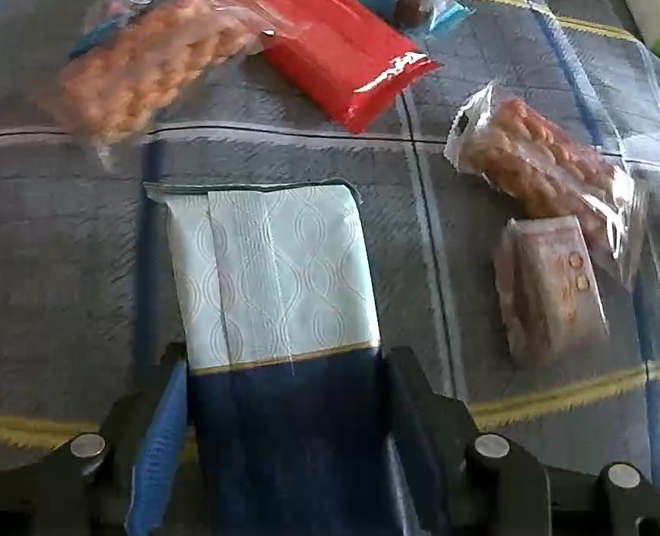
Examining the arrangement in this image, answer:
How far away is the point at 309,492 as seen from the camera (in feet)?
0.343

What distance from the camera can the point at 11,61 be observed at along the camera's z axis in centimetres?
15.9

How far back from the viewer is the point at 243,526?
100mm

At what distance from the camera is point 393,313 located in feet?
0.529

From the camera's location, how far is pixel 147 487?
0.072 m

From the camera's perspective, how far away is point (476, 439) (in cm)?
7.8

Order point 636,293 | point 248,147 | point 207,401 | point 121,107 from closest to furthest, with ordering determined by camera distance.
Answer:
point 207,401, point 121,107, point 248,147, point 636,293

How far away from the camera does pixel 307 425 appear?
110 millimetres

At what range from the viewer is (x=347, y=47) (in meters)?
0.179

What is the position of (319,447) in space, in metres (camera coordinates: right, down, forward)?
(-0.002, 0.044, 0.109)

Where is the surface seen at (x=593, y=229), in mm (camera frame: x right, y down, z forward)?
(111, -14, 175)

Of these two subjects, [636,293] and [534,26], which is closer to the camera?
[636,293]

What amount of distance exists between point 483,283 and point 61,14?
225 mm

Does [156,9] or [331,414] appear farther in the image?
[156,9]

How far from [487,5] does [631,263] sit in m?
0.165

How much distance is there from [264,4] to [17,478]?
0.630 feet

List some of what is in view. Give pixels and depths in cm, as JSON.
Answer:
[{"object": "red packet", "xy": [340, 48], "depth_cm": 17.8}, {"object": "pink packet", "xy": [553, 283], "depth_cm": 15.3}, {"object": "blue candy", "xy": [416, 6], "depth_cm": 18.9}]

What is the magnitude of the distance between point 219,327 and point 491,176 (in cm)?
12.2
